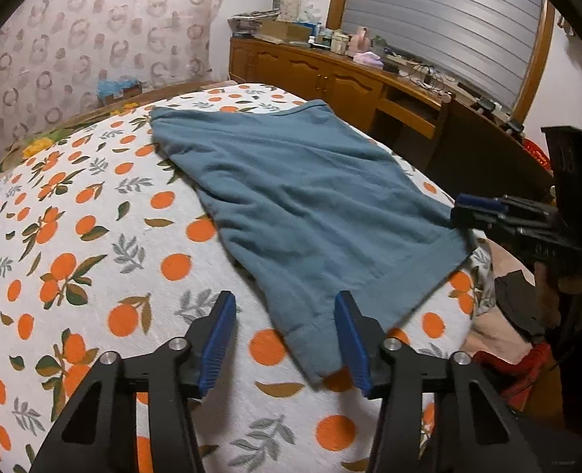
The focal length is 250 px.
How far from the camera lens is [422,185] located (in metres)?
0.250

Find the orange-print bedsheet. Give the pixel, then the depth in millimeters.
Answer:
(92, 248), 134 millimeters

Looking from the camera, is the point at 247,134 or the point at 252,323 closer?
the point at 252,323

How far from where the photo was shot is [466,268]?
0.177 meters

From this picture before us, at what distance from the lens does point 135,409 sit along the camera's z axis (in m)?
0.055

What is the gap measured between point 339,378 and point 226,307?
7.1cm

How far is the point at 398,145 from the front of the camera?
133.9 cm

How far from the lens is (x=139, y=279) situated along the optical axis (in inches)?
5.08

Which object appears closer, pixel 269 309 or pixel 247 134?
pixel 269 309

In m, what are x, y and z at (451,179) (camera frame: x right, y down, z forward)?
(0.521, -0.185, 0.657)

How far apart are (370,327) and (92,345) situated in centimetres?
14.6

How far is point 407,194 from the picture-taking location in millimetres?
202

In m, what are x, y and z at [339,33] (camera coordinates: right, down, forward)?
(0.337, -1.366, 1.214)

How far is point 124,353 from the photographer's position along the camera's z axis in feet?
0.325

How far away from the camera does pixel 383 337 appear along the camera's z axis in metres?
0.081

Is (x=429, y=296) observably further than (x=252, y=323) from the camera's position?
Yes

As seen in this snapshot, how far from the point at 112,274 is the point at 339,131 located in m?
0.272

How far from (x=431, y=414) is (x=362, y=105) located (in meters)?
1.336
